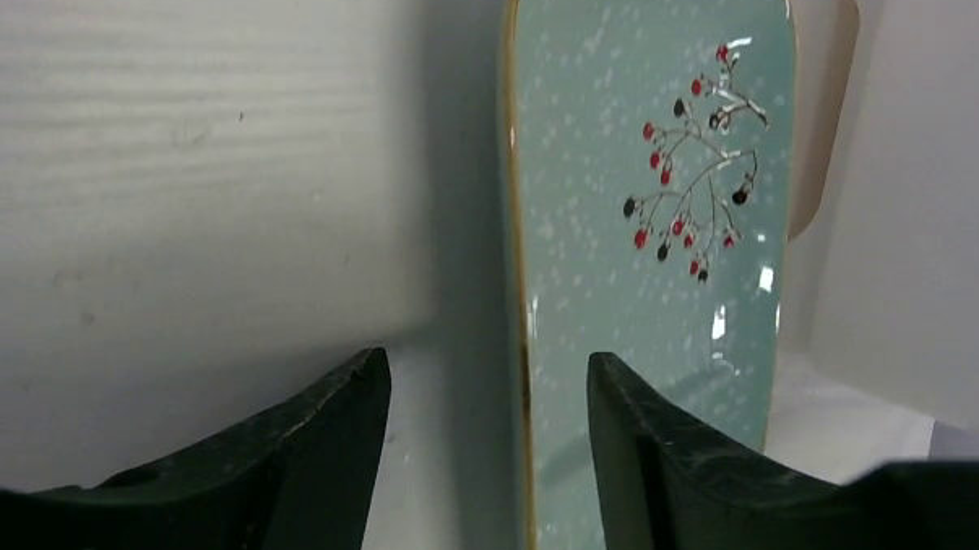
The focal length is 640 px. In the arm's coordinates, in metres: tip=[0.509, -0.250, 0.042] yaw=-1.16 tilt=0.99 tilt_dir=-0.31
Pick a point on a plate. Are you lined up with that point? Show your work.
Plate: at (651, 52)
Going straight down, the gripper lands at: (437, 349)
Gap right in the picture ≈ 0.062 m
Gap up in the picture ≈ 0.077 m
Picture right, in the arm's axes = (cos(yaw), sin(yaw)) = (cos(-1.16), sin(-1.16)) = (0.399, -0.917)
Picture up, in the arm's axes = (-sin(yaw), cos(yaw)) = (0.917, 0.399)
Move = gap right × picture right + gap up × picture up = 0.062 × (0.399, -0.917) + 0.077 × (0.917, 0.399) = (0.095, -0.026) m
Target = tip + move = (0.509, -0.250) + (0.095, -0.026) = (0.604, -0.276) m
Length of the move = √(0.095² + (-0.026)²) = 0.098 m
Lined up (within 0.02 m)? 0.098 ≥ 0.02, so no
